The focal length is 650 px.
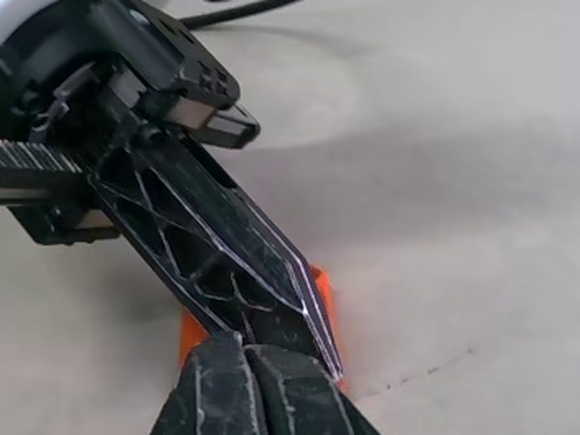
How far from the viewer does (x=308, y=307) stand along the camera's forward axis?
12.8 cm

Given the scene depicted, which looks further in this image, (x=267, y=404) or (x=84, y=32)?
(x=84, y=32)

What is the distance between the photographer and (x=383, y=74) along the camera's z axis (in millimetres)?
245

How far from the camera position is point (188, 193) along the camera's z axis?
0.134 m

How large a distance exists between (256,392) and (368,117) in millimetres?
161

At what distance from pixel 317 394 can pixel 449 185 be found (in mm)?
130

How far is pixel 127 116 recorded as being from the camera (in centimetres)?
13.8

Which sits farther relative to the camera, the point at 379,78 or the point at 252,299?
the point at 379,78

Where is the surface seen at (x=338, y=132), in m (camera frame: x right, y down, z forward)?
(0.015, -0.027, 0.218)

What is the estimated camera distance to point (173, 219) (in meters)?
0.134

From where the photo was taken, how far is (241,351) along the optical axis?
0.083 meters

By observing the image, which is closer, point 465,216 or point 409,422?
point 409,422

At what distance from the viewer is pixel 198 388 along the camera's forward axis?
72 mm

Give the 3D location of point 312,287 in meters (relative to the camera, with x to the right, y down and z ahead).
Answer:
(0.004, 0.014, 0.133)

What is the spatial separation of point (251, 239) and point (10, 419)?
7.2 centimetres

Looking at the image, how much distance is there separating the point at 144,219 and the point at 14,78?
0.136 ft

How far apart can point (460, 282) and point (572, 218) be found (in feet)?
0.132

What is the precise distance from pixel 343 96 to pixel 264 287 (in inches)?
4.81

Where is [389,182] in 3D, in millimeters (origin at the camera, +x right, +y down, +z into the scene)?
(29, -10, 196)

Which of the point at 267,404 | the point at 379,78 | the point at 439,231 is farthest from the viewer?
the point at 379,78

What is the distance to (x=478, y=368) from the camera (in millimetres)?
141

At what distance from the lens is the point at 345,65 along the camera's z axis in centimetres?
25.2

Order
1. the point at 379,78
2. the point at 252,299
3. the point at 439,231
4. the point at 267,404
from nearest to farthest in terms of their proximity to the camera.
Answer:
the point at 267,404 → the point at 252,299 → the point at 439,231 → the point at 379,78
